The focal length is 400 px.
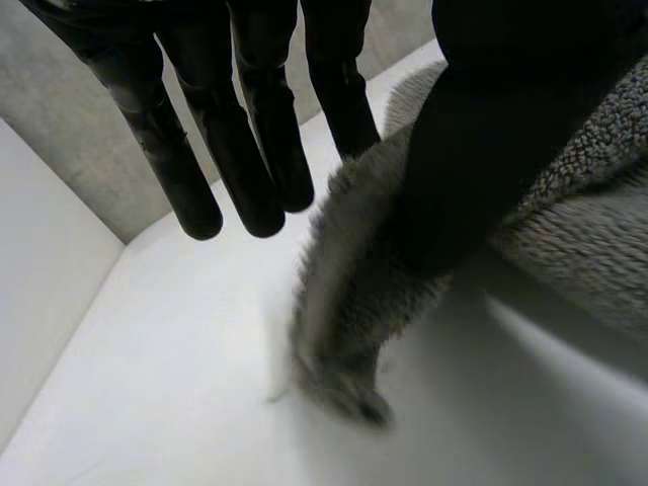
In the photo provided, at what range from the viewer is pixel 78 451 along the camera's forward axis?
24.4 cm

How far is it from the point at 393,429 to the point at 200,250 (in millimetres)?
325

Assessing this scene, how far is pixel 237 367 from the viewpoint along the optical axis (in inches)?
8.62

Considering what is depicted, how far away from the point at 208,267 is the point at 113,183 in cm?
42.0

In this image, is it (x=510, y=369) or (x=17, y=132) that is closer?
(x=510, y=369)

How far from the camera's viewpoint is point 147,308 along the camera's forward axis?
0.372 m

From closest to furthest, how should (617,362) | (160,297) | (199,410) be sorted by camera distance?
(617,362) → (199,410) → (160,297)

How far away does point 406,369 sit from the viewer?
0.159 m

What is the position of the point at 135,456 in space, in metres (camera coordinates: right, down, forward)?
(-0.099, 0.110, 0.206)

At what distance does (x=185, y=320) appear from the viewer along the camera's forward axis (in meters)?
0.303

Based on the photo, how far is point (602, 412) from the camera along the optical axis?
0.380 ft

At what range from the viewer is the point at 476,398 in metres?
0.137

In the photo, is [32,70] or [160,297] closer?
[160,297]

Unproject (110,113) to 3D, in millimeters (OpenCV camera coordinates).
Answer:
(-343, -213, 633)

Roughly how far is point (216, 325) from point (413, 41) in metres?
0.624

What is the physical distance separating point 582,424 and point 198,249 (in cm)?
38.0

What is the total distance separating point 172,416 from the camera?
21.7 cm

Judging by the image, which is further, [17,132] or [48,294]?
[17,132]

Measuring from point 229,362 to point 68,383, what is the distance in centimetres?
21.2

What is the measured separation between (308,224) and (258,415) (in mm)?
171

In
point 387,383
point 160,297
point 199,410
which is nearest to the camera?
point 387,383

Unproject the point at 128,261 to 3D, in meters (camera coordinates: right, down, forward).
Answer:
(-0.289, 0.023, 0.582)

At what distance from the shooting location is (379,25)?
0.663m
